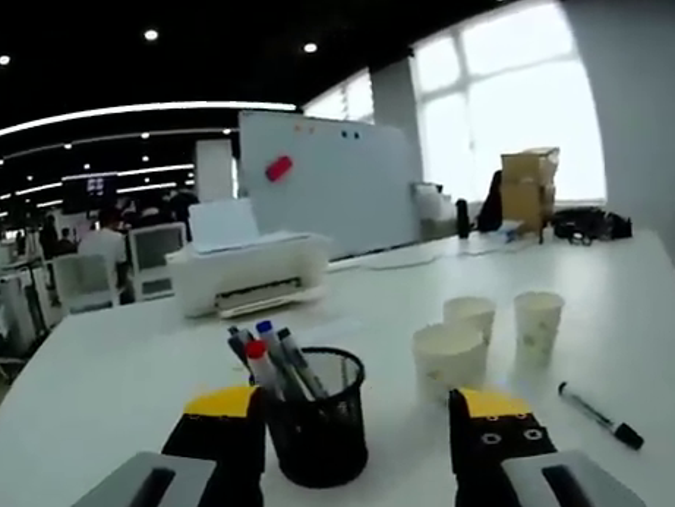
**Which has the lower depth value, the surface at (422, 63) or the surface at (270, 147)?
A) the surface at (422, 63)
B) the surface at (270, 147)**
B) the surface at (270, 147)

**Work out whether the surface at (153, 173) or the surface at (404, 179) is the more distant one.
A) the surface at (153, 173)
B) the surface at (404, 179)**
A) the surface at (153, 173)

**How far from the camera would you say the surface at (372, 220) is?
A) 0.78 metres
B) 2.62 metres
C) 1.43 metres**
C) 1.43 metres

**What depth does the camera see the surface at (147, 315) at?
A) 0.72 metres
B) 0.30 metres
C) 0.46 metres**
A) 0.72 metres

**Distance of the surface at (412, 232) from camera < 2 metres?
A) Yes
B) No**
A) Yes

